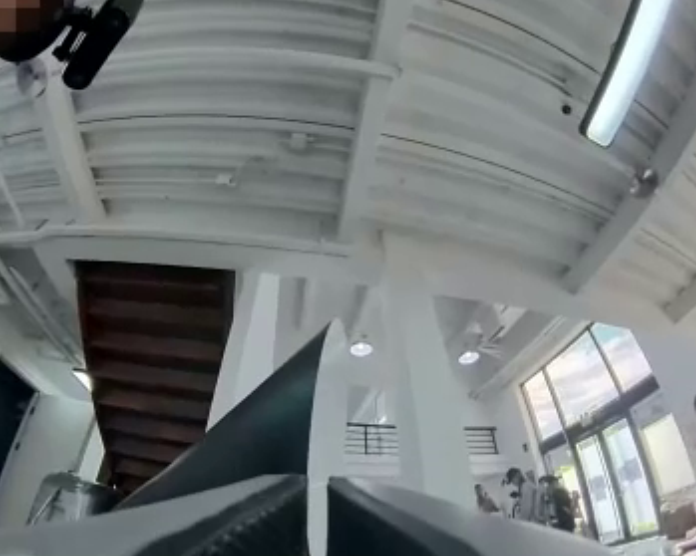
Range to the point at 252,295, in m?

1.711

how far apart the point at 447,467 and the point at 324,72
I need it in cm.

180.3

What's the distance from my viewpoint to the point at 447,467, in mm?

952

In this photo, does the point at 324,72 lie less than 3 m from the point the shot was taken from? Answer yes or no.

Yes

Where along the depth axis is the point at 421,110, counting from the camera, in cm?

152.1

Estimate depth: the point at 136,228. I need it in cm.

160.6

